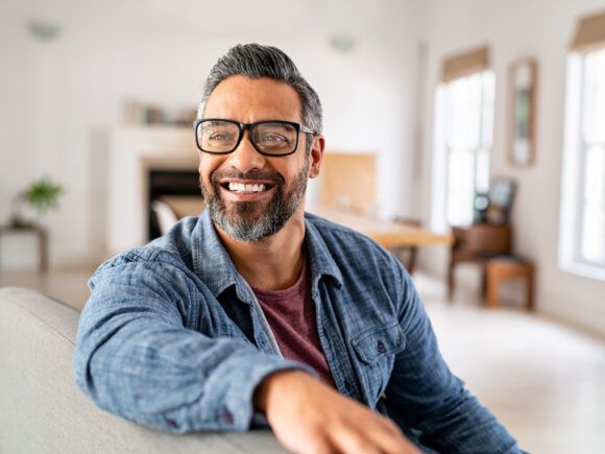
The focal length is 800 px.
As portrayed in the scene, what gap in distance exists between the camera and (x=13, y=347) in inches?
54.8

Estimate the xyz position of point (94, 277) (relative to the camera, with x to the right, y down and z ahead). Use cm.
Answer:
(-33, 8, 127)

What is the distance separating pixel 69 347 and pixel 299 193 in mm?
504

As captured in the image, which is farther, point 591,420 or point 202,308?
point 591,420

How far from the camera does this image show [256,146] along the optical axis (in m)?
1.35

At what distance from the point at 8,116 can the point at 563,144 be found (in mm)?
5610

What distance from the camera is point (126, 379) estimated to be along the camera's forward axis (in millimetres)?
915

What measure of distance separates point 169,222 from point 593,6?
352cm

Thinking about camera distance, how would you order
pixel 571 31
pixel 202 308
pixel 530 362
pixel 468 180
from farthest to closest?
1. pixel 468 180
2. pixel 571 31
3. pixel 530 362
4. pixel 202 308

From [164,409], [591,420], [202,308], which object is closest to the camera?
[164,409]

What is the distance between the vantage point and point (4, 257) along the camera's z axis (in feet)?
28.0

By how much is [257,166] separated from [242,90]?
131 mm

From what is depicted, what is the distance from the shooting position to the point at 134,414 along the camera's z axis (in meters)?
0.92

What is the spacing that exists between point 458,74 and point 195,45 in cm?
292

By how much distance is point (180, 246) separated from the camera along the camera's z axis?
1425mm

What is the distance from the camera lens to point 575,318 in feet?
20.2

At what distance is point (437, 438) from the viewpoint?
1.61 metres

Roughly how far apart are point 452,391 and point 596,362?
3.76 metres

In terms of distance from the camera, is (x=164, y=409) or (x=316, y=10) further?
(x=316, y=10)

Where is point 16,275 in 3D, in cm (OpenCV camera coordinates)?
(-290, 49, 812)

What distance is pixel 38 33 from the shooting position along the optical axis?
27.5 ft

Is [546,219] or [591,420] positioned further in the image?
[546,219]

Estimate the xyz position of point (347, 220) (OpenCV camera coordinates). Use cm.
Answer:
(32, -4, 556)
